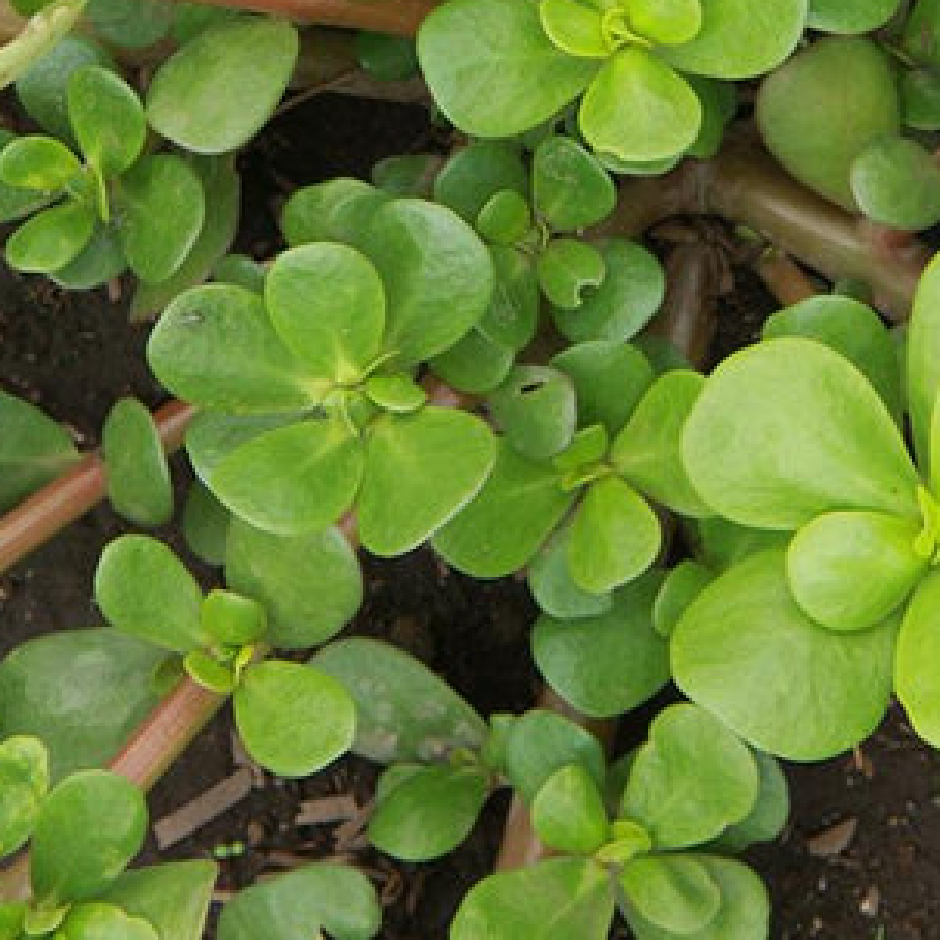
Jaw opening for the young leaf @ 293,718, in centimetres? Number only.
1.0

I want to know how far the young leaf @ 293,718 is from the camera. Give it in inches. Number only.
11.9

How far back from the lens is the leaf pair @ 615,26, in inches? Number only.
12.0

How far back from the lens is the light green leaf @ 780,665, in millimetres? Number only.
274

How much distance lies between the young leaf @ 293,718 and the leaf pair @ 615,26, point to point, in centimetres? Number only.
6.9

